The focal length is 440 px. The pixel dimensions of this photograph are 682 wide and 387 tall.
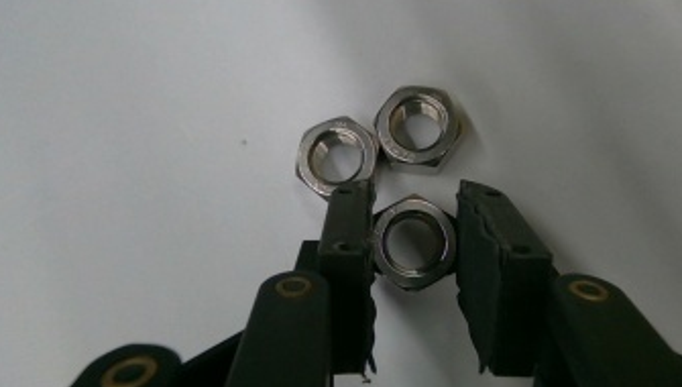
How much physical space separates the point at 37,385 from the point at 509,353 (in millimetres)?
132

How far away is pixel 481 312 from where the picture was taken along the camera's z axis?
8.0 cm

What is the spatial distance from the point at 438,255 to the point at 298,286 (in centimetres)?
3.5

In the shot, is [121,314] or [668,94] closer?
[668,94]

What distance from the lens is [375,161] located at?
118 millimetres

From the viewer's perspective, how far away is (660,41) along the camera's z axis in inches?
4.48

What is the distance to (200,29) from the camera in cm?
14.4

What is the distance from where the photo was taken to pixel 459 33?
0.413 feet

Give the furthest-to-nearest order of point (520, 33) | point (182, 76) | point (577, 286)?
point (182, 76) → point (520, 33) → point (577, 286)

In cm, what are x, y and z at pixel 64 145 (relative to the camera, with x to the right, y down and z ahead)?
(-8.8, -1.5, 14.6)

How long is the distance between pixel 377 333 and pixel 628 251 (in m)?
0.067

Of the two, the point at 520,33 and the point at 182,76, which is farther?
the point at 182,76

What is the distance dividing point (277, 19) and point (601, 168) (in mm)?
104

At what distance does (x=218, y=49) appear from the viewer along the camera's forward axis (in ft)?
0.464

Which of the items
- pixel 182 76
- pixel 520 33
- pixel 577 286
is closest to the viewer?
pixel 577 286

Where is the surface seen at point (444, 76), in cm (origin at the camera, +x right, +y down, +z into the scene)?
(3.0, -3.4, 12.4)

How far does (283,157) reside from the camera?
0.130 m

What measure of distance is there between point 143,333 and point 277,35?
9.6cm

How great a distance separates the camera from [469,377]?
10.9 centimetres

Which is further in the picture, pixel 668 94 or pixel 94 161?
pixel 94 161

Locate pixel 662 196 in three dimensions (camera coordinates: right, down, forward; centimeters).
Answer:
(8.2, 0.1, 10.7)

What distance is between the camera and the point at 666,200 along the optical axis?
0.106 metres

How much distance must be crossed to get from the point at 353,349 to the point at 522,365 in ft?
0.096
